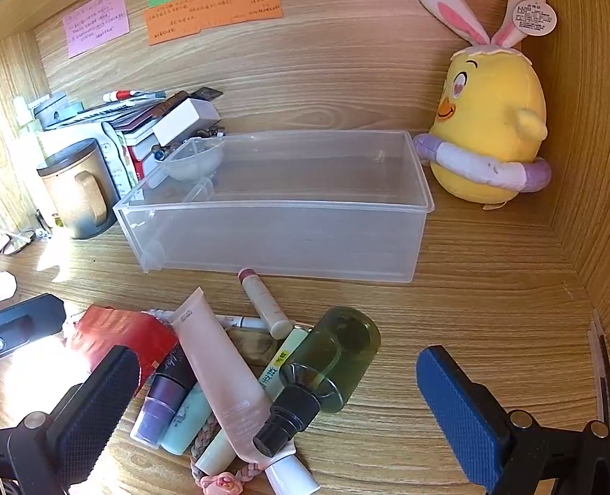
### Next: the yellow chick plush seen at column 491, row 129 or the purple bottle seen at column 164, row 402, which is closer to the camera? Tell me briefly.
The purple bottle is the nearer one.

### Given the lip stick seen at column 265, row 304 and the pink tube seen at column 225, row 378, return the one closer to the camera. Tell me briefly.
The pink tube sits closer.

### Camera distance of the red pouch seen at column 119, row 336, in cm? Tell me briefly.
Approximately 18.2 centimeters.

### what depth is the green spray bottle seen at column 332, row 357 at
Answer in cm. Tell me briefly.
I'd say 16.3 centimeters.

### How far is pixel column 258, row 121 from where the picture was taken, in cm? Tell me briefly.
Its depth is about 45.3 centimeters.

